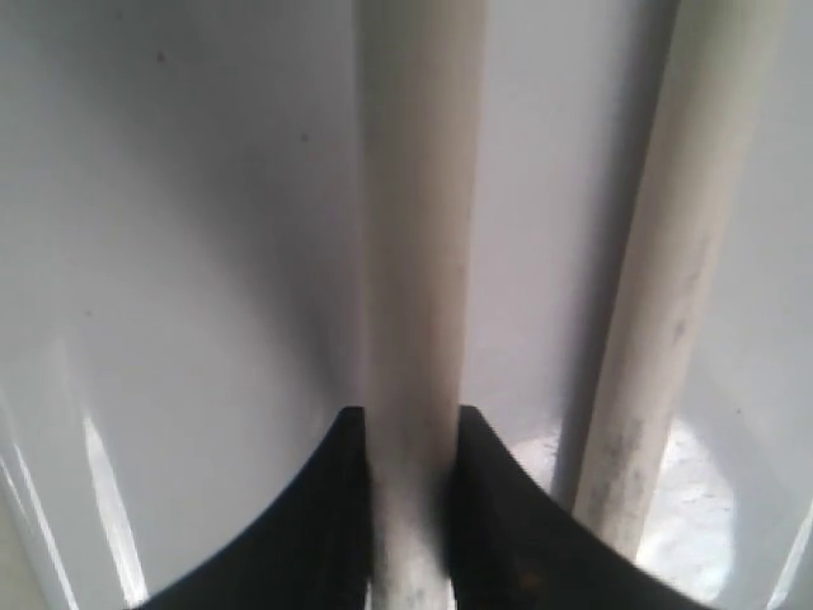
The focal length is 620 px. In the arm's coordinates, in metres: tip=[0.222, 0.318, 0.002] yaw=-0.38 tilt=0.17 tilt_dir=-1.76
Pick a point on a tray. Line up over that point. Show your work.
Tray: at (191, 256)
Where the gripper would land: (412, 456)
Error right in the image ≈ -0.040 m
Error up in the image ≈ 0.037 m
Image right, in the arm's axes = (cos(yaw), sin(yaw)) = (cos(-0.38), sin(-0.38)) = (0.929, -0.371)
Image up, in the arm's axes = (-sin(yaw), cos(yaw)) = (0.371, 0.929)
Move = error right × image right + error up × image up = -0.040 × (0.929, -0.371) + 0.037 × (0.371, 0.929) = (-0.023, 0.049) m
Goal = tip + move = (0.222, 0.318) + (-0.023, 0.049) = (0.199, 0.367) m
Length of the move = √((-0.023)² + 0.049²) = 0.054 m
Lined up before the move (within 0.02 m)? 0.054 ≥ 0.02, so no
